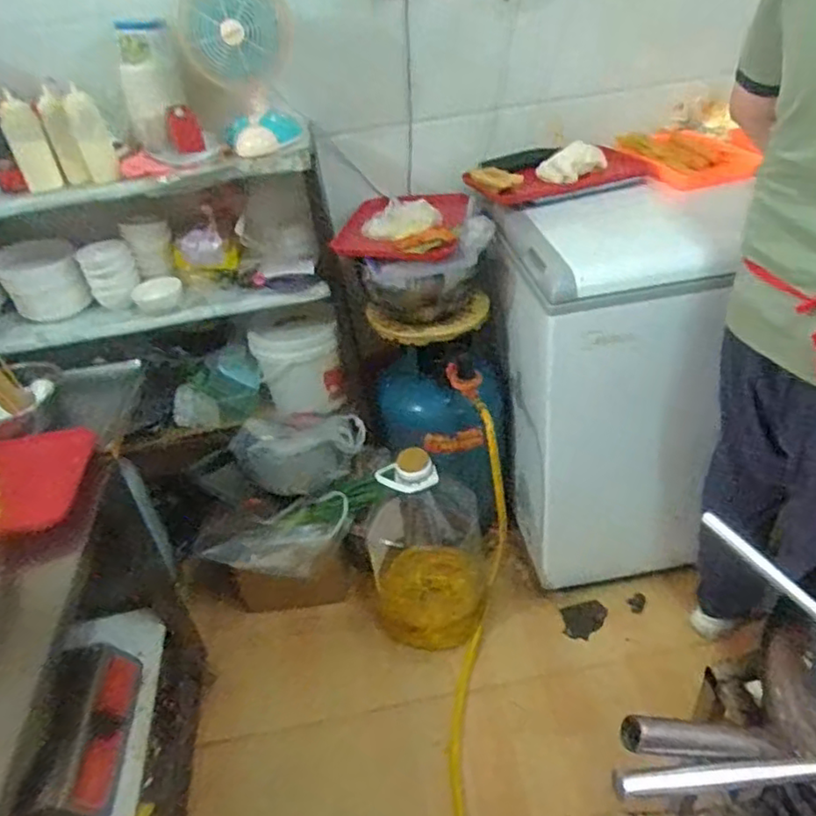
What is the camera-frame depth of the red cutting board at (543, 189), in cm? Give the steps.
Edges: (476, 192), (643, 162)
True size across the line of sight ~ 38.0 cm
Size in pixels = sqrt((643 - 476)**2 + (192 - 162)**2) = 170 px
Focal length ~ 660 px
Distance = focal length * true size / size in pixels = 660 * 38.0 / 170 = 147.5 cm
